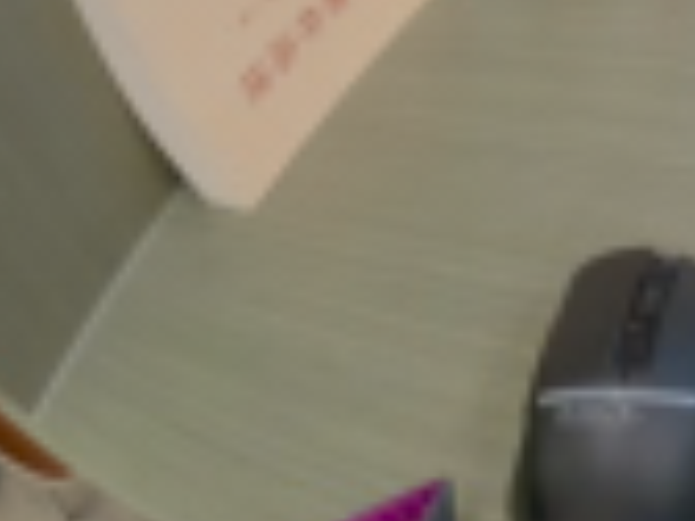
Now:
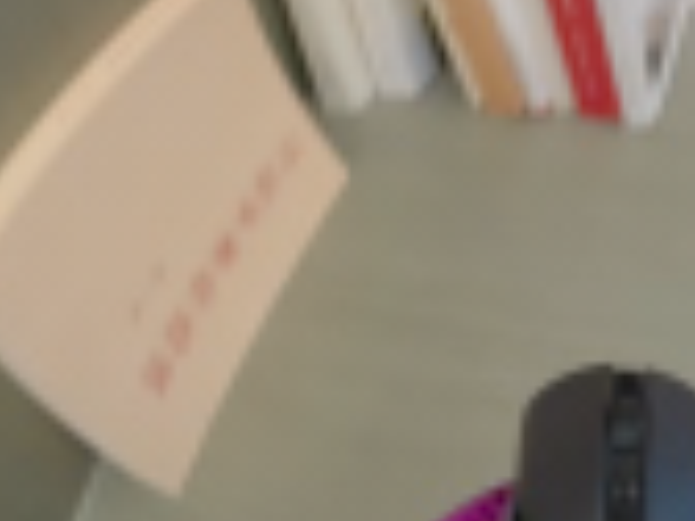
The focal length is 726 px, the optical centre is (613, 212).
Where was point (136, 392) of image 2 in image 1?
[233, 96]
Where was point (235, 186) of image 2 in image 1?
out of view
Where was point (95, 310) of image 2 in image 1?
[208, 6]
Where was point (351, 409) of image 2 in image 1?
[446, 125]
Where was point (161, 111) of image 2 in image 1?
out of view
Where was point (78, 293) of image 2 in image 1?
out of view
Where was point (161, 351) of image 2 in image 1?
[264, 65]
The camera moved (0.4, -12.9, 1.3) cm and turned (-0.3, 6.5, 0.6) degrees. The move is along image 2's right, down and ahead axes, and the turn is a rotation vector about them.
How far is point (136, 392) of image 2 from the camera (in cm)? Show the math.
In image 1: (233, 96)
Lens distortion: too large to triangulate
Depth by eye ≈ 25.5 cm
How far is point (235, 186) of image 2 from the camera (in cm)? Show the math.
In image 1: out of view, so can't triangulate
Depth by eye ≈ 32.0 cm
